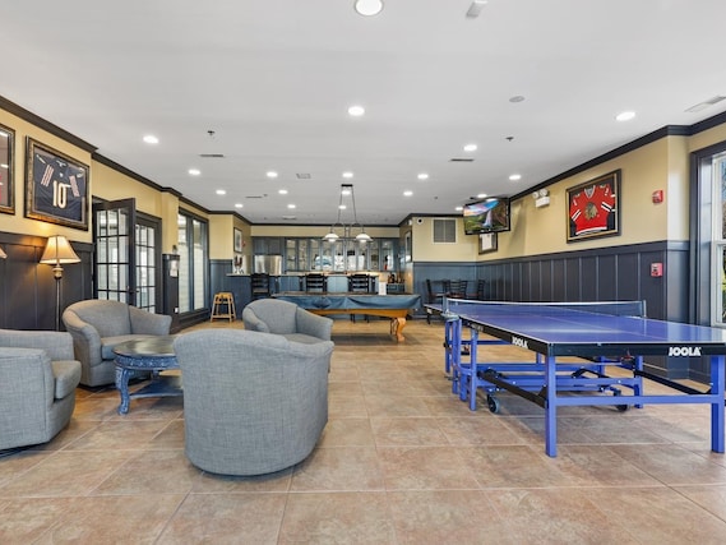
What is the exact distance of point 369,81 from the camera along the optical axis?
322 centimetres

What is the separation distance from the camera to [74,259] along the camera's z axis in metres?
3.99

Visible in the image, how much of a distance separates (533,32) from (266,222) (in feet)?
31.8

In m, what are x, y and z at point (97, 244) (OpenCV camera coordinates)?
(-3.68, -0.39, 5.06)

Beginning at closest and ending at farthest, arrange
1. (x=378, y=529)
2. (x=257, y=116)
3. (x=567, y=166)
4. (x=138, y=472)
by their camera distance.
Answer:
(x=378, y=529)
(x=138, y=472)
(x=257, y=116)
(x=567, y=166)

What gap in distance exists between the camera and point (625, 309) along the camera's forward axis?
3.99 metres

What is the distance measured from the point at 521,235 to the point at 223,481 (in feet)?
23.7

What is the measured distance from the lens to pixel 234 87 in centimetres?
326

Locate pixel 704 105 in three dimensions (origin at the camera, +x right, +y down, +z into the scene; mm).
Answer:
(3296, -1618, 3821)

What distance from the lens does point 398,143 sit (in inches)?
188

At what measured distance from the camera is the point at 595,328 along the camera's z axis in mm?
2916

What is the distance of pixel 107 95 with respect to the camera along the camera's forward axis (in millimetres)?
3322

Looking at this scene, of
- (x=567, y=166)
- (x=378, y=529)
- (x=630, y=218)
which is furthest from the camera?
(x=567, y=166)

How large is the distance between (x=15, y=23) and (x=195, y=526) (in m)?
3.23

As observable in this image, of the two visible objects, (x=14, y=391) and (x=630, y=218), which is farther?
(x=630, y=218)

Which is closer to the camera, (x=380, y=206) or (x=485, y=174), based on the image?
(x=485, y=174)

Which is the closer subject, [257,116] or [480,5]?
[480,5]

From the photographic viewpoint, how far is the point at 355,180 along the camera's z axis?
656 cm

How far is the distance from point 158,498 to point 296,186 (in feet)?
18.8

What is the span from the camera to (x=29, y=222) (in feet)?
12.6

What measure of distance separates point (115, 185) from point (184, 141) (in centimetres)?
185

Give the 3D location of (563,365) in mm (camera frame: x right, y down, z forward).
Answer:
(2014, 940, 3925)

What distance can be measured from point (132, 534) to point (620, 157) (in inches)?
245
